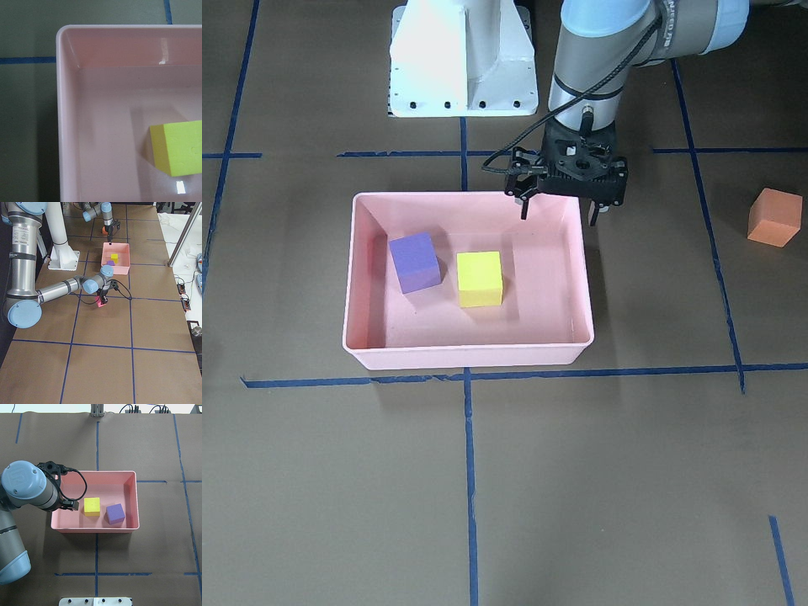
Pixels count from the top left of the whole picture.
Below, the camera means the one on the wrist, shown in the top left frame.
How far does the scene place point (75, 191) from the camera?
226mm

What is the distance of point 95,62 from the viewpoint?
0.286 m

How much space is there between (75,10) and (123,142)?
0.223 metres

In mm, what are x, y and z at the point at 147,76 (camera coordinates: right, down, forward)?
(73, -38, 304)

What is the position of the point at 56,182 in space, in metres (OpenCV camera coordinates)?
(-0.063, 0.113, 0.275)

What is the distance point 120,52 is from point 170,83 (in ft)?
0.328

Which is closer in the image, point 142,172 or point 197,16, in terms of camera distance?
point 142,172

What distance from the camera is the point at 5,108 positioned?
0.953 feet

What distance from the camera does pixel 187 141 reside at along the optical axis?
0.231m

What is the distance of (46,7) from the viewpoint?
0.320m

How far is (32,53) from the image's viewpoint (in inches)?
12.04

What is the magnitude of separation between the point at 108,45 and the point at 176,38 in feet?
0.269

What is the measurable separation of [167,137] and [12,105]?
220mm

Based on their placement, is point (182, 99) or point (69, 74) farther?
point (182, 99)

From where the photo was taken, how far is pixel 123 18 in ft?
1.056

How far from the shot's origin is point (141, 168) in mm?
279

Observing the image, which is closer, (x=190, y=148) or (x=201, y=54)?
(x=190, y=148)

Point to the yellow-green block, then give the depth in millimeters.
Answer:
(186,148), 229 millimeters
